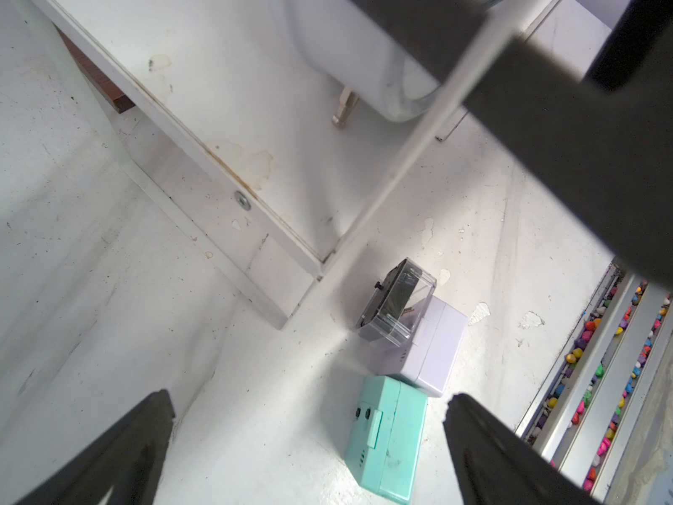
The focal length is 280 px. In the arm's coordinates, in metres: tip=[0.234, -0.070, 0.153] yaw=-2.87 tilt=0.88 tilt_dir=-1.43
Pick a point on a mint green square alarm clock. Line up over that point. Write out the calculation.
Mint green square alarm clock: pixel (382, 451)
Spot straight below the gripper: (287, 391)
Gap right in the picture ~ 0.055 m
Gap up in the picture ~ -0.030 m
Picture right, in the arm's axes = (cos(yaw), sin(yaw)) = (cos(-2.87), sin(-2.87)) = (-0.963, -0.268)
Picture up, in the arm's axes = (-sin(yaw), cos(yaw)) = (0.268, -0.963)
Move = gap right * picture right + gap up * picture up = 0.055 * (-0.963, -0.268) + (-0.030) * (0.268, -0.963) = (-0.061, 0.014) m
Goal = tip + move = (0.234, -0.070) + (-0.061, 0.014) = (0.173, -0.056) m
Distance to move = sqrt((-0.061)**2 + 0.014**2) = 0.063 m
Lined up before the move (within 0.02 m)? 0.063 >= 0.02, so no
